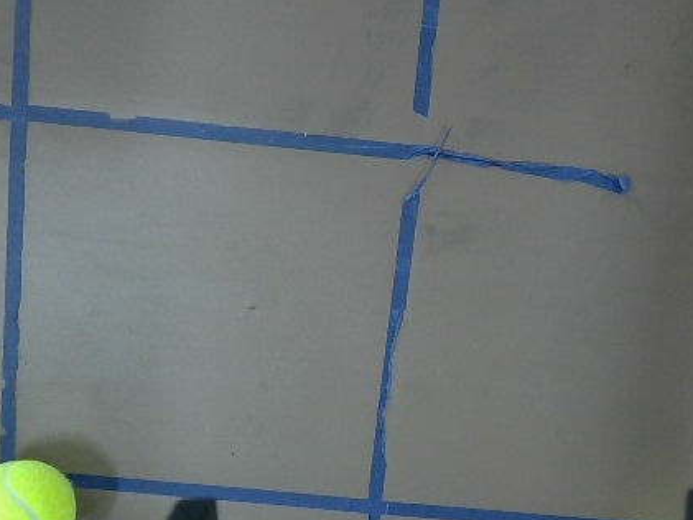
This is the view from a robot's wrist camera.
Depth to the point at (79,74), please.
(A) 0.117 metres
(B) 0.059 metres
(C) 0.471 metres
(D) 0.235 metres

(C) 0.471 metres

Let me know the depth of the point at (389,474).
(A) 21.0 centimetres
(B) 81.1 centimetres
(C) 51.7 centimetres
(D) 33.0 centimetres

(C) 51.7 centimetres

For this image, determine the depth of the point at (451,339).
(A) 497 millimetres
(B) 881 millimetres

(A) 497 millimetres

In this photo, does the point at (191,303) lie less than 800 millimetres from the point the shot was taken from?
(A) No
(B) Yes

(B) Yes

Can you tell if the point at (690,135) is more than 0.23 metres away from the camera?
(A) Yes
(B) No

(A) Yes

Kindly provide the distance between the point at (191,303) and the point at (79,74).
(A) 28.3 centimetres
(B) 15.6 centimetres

(B) 15.6 centimetres

